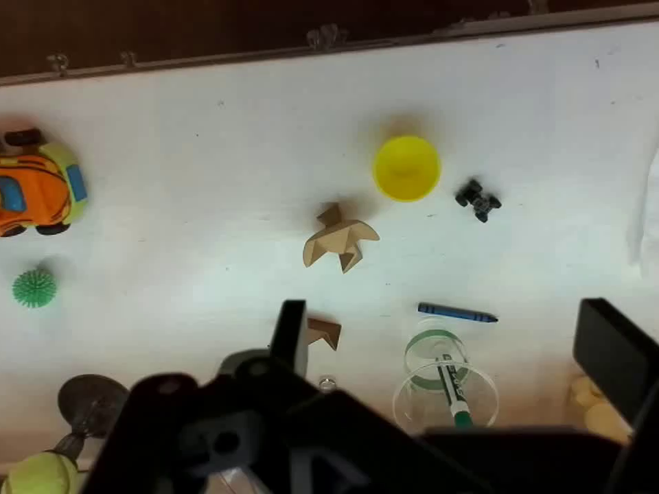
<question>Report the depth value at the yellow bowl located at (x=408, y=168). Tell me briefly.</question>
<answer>It's about 45.2 cm away.</answer>
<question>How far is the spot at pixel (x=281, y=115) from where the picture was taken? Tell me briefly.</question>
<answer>The spot at pixel (x=281, y=115) sits about 46.3 cm away.</answer>
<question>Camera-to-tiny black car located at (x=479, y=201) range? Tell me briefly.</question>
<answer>Around 46.7 cm.</answer>
